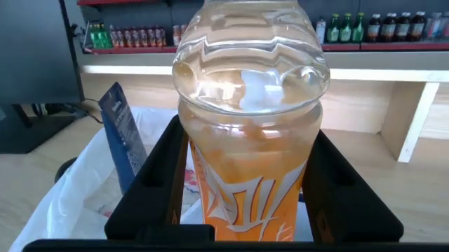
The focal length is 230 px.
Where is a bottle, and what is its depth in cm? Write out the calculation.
Location: (345, 30)
Endpoints: (345, 14), (345, 42)
Span in pixels = 42 - 14 = 28 px
Physical span ≈ 18.3 cm
Depth = focal length · physical span / span in pixels = 230 · 18.3 / 28 = 150.3 cm
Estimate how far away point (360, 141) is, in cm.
46.9
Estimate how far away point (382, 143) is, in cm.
45.9
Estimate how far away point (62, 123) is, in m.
0.638
